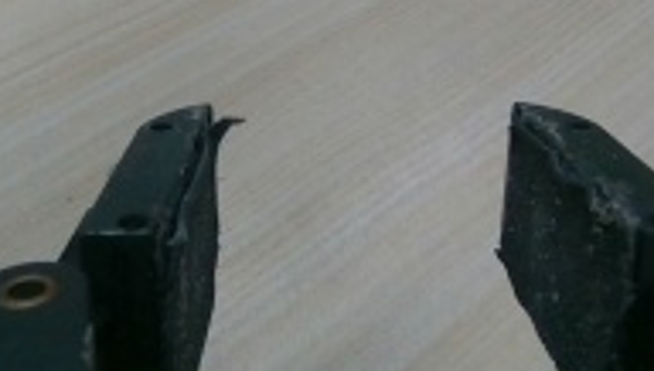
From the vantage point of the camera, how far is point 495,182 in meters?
0.186

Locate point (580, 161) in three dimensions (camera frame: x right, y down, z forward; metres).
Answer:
(0.028, -0.003, 0.084)

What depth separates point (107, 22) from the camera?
195mm

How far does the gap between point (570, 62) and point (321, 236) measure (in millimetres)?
92

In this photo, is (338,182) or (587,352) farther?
(338,182)

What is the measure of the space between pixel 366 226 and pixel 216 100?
0.164ft

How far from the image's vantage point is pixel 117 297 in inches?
2.90

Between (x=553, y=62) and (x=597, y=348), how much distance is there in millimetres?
144

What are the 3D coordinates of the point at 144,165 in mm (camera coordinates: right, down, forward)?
(-21, -2, 87)

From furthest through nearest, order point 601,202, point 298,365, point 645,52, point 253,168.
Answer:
point 645,52 > point 253,168 > point 298,365 > point 601,202

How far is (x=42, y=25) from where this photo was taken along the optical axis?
0.628 feet

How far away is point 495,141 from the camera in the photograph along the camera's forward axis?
0.192 meters

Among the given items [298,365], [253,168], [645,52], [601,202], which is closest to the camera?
[601,202]

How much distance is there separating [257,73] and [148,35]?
0.031 metres

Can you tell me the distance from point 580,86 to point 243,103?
0.093 meters

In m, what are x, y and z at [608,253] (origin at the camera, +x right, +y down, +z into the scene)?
(0.028, 0.007, 0.077)

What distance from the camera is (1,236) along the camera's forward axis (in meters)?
0.161

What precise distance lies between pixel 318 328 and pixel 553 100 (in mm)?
92

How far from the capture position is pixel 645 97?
206mm

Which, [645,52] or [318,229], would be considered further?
[645,52]

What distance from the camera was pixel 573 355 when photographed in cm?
8.6

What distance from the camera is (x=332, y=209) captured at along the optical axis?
0.577 ft
